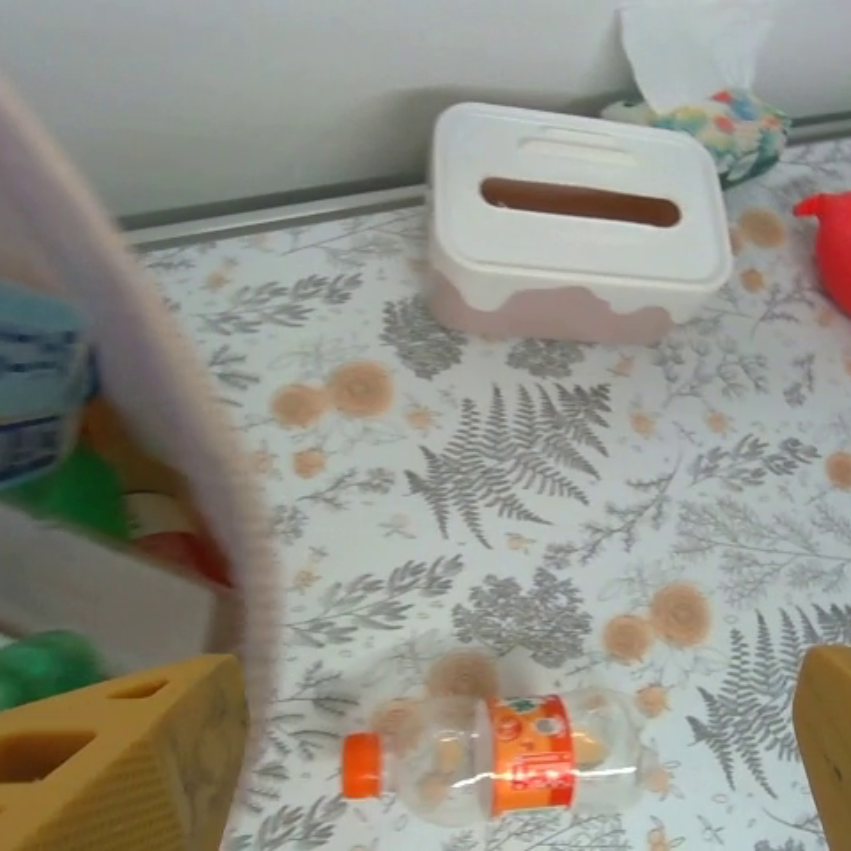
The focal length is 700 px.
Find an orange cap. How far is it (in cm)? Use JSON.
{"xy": [362, 745], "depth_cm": 34.5}
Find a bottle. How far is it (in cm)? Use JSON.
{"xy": [465, 761], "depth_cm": 37.6}
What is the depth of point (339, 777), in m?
0.373
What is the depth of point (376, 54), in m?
0.441
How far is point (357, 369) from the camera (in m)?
0.455
